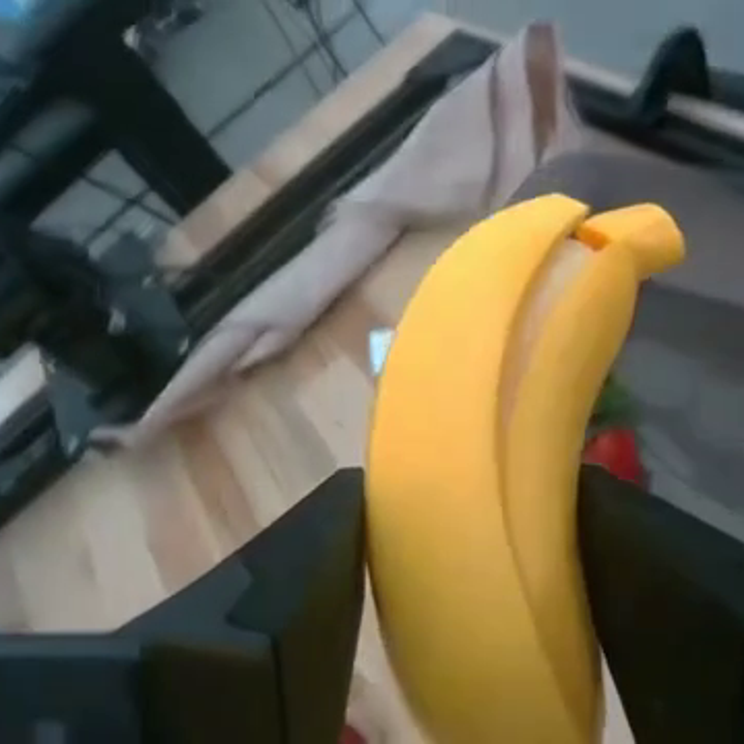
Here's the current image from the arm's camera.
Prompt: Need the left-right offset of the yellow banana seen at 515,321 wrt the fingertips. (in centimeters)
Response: Right 0.5 cm

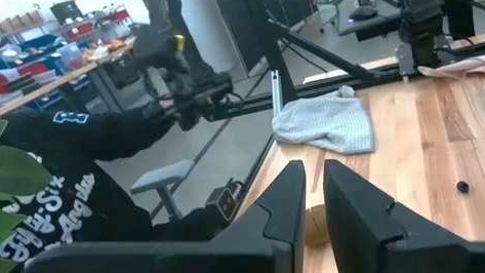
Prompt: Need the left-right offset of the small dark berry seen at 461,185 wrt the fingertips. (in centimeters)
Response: Right 23.6 cm

